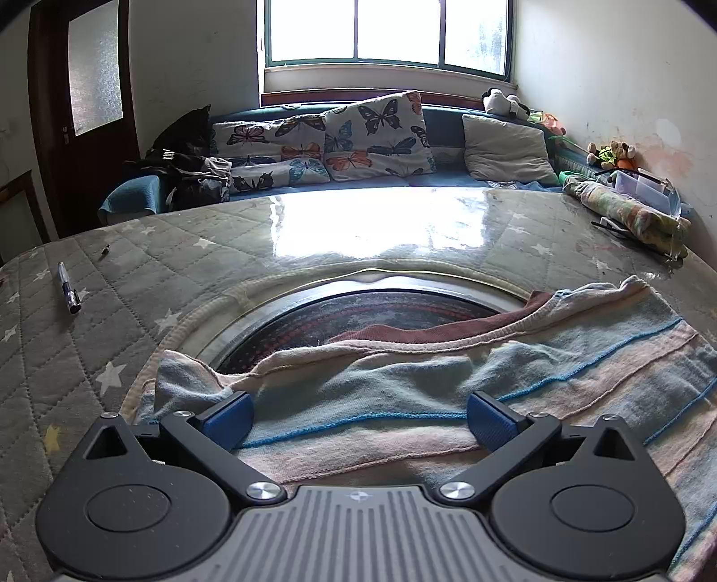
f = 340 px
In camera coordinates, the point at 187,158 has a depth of 1.180 m.
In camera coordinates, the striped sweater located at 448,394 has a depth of 0.155 m.
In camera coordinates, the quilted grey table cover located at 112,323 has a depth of 0.205 m.
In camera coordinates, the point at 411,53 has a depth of 2.069 m.
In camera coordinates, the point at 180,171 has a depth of 1.151 m.
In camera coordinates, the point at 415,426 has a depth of 0.136 m.
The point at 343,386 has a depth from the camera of 0.151 m.
